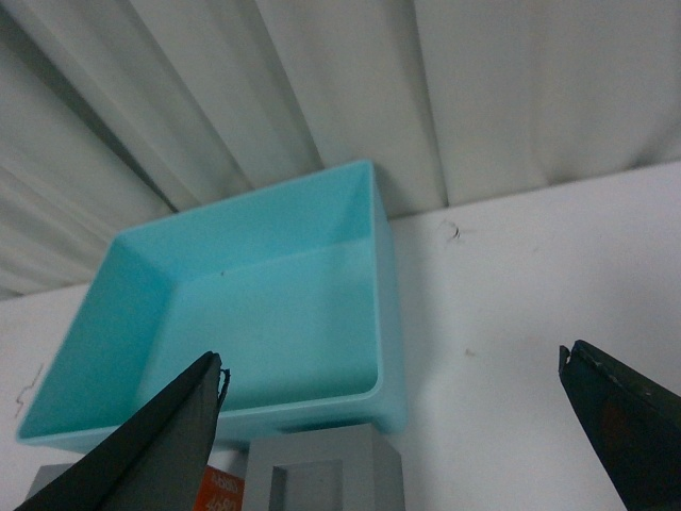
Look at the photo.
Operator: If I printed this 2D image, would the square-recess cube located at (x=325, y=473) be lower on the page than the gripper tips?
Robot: yes
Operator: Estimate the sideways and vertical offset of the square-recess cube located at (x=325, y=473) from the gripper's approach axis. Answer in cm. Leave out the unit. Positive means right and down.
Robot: (-1.5, 10.1)
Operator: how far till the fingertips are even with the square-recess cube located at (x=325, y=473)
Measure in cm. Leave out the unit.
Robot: 3.6
